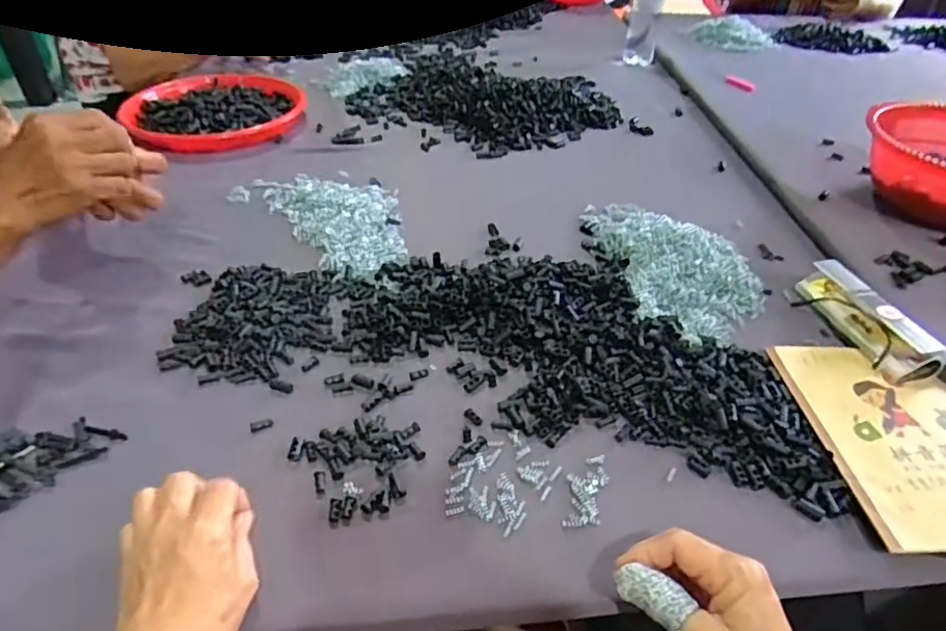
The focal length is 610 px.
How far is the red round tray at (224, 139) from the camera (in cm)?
93.2
